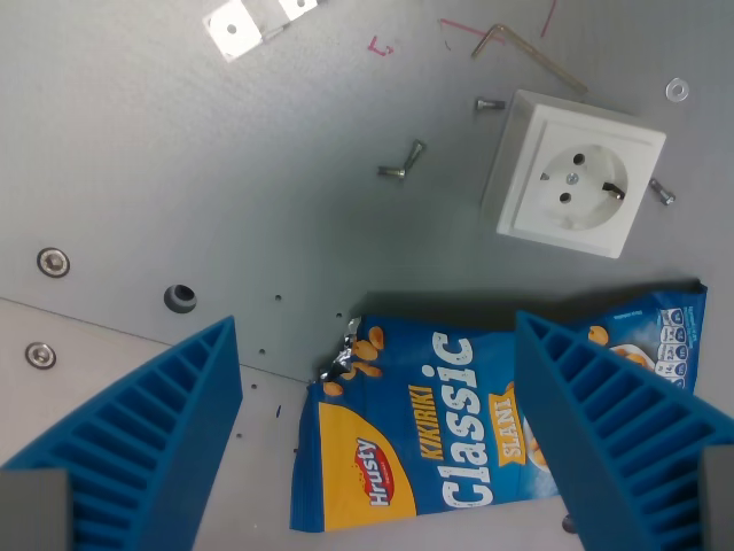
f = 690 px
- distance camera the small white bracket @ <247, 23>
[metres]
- About 0.294 metres from the camera.
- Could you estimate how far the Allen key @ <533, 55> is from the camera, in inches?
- About 12.0 inches.
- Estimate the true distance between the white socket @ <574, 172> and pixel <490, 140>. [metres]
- Best guess: 0.042 metres.
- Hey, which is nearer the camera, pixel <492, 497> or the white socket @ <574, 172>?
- The closer one is the white socket @ <574, 172>.
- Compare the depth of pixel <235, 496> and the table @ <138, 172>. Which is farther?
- Pixel <235, 496>, I'd say.
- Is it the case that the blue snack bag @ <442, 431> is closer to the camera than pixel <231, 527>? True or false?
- True
